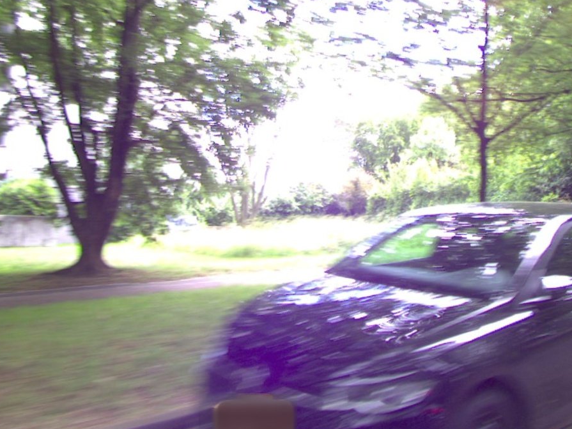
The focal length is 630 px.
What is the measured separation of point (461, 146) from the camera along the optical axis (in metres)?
14.0

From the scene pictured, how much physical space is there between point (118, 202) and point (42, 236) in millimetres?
11868

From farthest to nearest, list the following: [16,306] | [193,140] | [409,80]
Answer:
[193,140] > [409,80] > [16,306]

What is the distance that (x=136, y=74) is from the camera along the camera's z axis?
45.7 feet

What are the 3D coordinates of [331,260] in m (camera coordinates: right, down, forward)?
(0.33, 0.31, 4.48)

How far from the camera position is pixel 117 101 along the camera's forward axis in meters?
13.1

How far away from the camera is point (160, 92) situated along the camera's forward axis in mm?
14208

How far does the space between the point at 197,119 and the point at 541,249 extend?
12.5 meters

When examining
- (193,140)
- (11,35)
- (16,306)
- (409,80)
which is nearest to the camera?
(16,306)

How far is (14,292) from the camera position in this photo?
1091 centimetres

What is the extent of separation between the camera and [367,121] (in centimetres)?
7174

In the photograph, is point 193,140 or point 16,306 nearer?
point 16,306

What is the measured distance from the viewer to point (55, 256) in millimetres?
17139

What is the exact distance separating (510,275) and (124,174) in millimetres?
10999

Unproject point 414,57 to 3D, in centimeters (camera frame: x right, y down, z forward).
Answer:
(213, -249, 1027)

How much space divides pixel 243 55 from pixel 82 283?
675 centimetres

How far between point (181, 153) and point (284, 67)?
377cm

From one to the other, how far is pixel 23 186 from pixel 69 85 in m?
12.8

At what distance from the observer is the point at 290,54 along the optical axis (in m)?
12.6

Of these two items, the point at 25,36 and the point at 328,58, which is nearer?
the point at 328,58

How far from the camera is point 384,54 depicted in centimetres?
1119

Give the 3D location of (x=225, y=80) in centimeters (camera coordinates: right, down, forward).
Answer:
(-121, -260, 1278)
